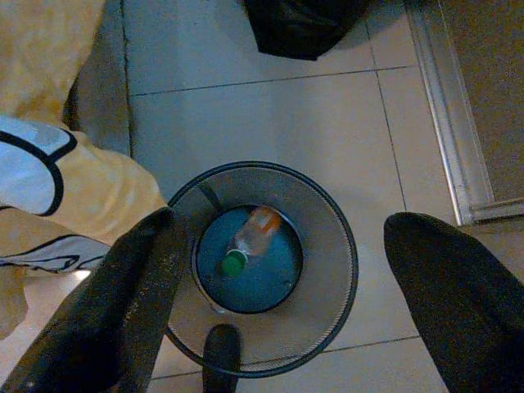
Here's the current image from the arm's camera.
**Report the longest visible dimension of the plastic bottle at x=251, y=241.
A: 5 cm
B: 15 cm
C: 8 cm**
B

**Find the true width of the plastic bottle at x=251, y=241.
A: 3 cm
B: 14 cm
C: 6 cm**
C

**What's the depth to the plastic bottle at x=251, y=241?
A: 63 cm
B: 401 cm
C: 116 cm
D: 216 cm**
A

